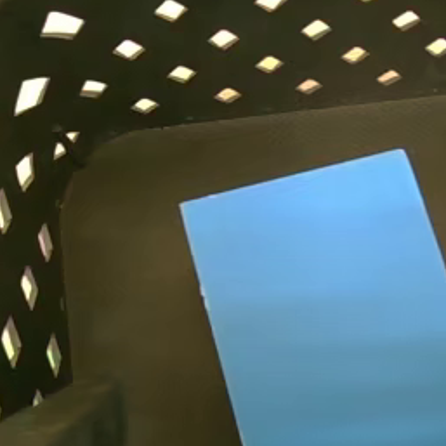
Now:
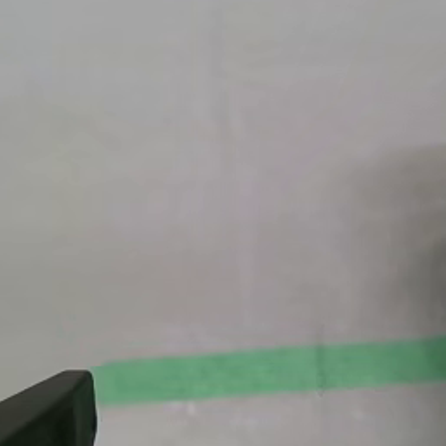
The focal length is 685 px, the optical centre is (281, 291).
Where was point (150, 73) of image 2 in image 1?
out of view
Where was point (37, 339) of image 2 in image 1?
out of view
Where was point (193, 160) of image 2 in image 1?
out of view
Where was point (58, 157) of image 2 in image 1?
out of view
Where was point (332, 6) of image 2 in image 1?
out of view
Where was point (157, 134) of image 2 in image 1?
out of view
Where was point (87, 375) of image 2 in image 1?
on the gripper
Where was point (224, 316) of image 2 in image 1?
out of view
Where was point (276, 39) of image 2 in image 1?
out of view
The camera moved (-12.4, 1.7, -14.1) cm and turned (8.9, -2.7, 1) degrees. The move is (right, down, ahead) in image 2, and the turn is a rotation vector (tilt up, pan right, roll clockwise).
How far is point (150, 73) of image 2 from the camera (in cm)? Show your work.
Match in image 1: out of view, so can't triangulate
Depth ~ 34.2 cm
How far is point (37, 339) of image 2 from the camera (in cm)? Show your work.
Match in image 1: out of view, so can't triangulate
Depth ~ 29.2 cm
